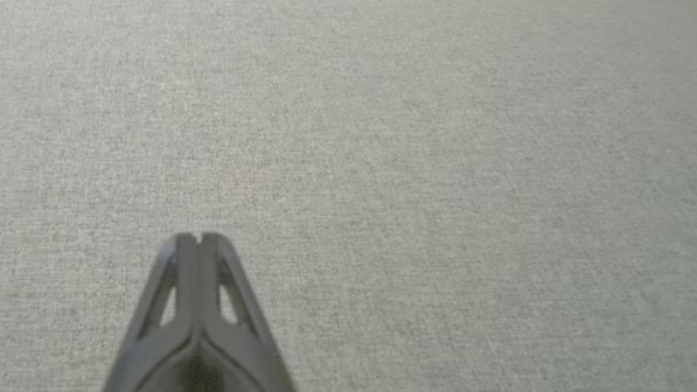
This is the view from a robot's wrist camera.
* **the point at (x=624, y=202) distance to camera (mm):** 277
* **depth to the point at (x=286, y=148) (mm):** 253
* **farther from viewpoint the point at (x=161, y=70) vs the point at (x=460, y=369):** point at (x=161, y=70)
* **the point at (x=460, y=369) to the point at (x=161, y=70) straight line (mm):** 191
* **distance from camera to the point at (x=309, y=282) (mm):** 209
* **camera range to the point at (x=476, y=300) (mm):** 223
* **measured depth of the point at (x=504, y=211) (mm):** 256
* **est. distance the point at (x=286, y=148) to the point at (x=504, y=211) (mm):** 93
